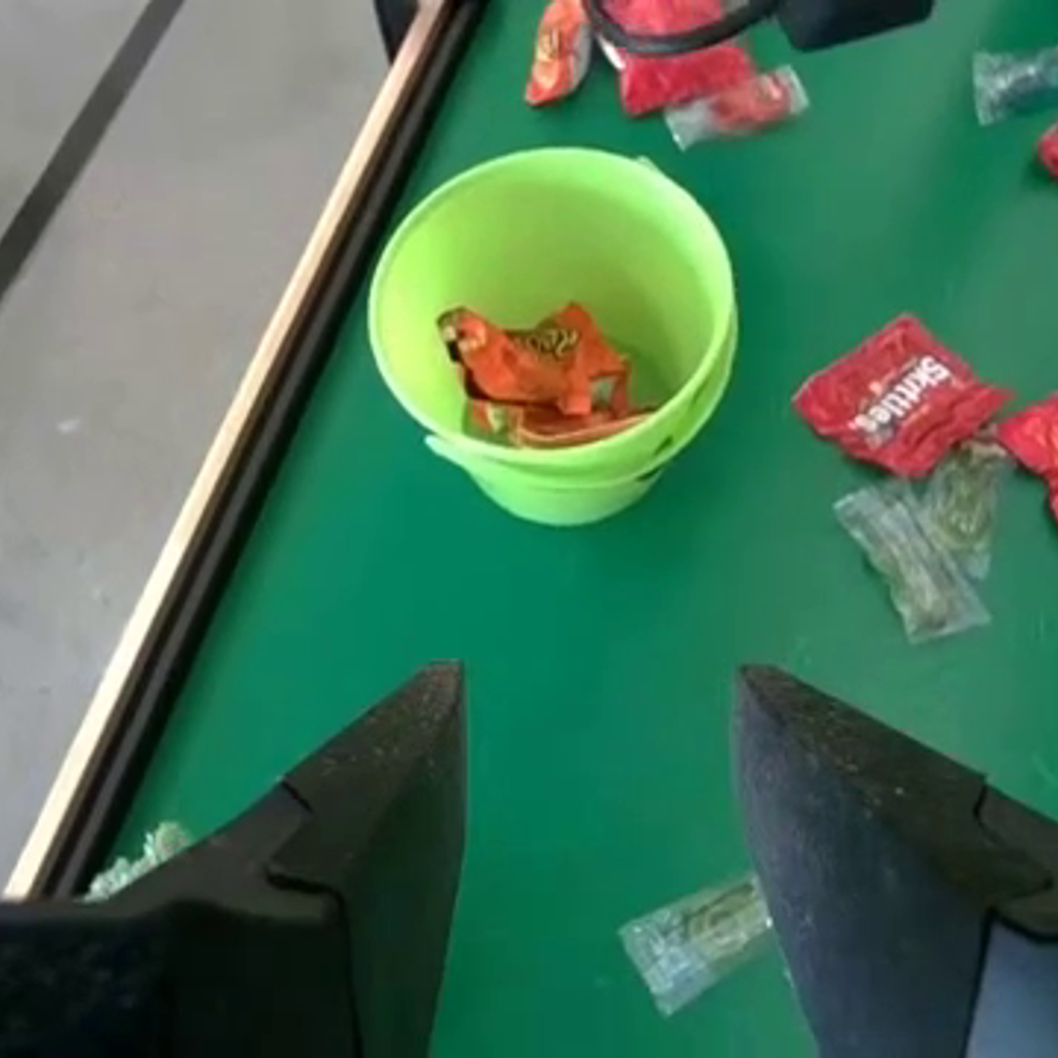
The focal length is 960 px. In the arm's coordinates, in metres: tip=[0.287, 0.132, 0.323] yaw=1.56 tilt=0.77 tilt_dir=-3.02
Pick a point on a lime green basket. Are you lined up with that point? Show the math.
Lime green basket: pixel (562, 224)
Spot straight below the gripper: (648, 888)
Offset right in the image ≈ -0.021 m
Offset up in the image ≈ 0.282 m
Image right, in the arm's axes = (cos(yaw), sin(yaw)) = (cos(1.56), sin(1.56)) = (0.011, 1.000)
Image up, in the arm's axes = (-sin(yaw), cos(yaw)) = (-1.000, 0.011)
Move = offset right * image right + offset up * image up = -0.021 * (0.011, 1.000) + 0.282 * (-1.000, 0.011) = (-0.282, -0.018) m
Goal = tip + move = (0.287, 0.132) + (-0.282, -0.018) = (0.005, 0.114) m
Distance to move = sqrt((-0.282)^2 + (-0.018)^2) = 0.283 m
Lined up (within 0.02 m)? 0.283 >= 0.02, so no
